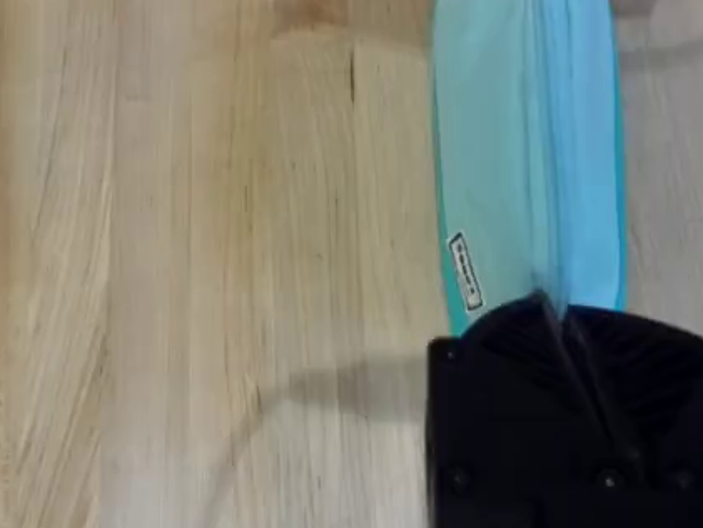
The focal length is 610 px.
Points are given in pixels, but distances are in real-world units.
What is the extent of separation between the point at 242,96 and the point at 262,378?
0.16m

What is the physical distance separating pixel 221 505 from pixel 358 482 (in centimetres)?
6.8

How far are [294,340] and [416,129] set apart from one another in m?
0.13

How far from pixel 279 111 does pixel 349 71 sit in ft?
0.15

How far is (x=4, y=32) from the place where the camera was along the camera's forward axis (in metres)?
0.41

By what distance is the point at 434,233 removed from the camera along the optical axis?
304 millimetres

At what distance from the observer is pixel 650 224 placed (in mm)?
280

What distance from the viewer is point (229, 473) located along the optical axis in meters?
0.30

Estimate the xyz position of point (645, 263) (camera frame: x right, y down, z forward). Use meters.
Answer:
(0.140, -0.001, 0.276)

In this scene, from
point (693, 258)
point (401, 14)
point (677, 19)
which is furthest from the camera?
point (401, 14)

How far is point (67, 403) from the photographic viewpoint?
1.082 feet

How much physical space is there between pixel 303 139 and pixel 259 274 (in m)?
0.08

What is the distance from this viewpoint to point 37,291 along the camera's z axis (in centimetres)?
35.1

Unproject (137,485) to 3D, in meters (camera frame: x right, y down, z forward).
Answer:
(-0.104, 0.109, 0.309)

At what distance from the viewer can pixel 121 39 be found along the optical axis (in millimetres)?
382

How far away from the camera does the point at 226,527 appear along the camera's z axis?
293 mm

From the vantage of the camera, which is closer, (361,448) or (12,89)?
(361,448)

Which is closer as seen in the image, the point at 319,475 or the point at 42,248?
the point at 319,475

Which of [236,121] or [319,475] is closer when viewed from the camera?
[319,475]

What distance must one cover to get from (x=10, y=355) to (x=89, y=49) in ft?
0.60

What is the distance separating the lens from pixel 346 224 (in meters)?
0.32

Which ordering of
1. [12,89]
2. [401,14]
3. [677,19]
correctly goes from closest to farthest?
[677,19]
[401,14]
[12,89]

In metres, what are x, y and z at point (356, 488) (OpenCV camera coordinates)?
(0.003, 0.105, 0.283)
